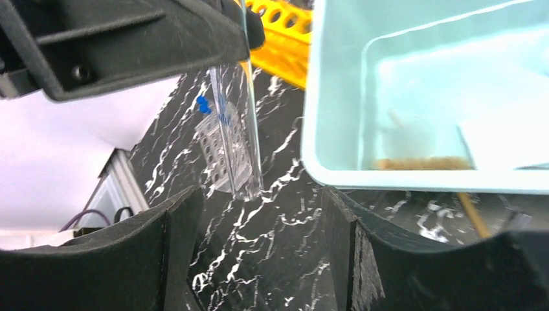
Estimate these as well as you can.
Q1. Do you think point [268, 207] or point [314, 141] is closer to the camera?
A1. point [314, 141]

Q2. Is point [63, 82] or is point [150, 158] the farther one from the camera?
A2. point [150, 158]

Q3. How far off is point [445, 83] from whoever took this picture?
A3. roughly 0.319 m

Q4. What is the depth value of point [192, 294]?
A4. roughly 0.467 m

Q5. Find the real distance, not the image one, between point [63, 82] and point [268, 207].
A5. roughly 0.336 m

